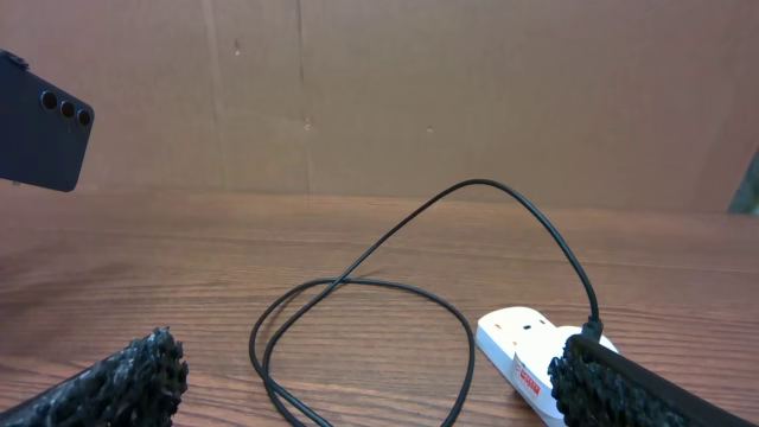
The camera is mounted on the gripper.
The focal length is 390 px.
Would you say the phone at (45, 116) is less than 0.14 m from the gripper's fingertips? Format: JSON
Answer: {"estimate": false}
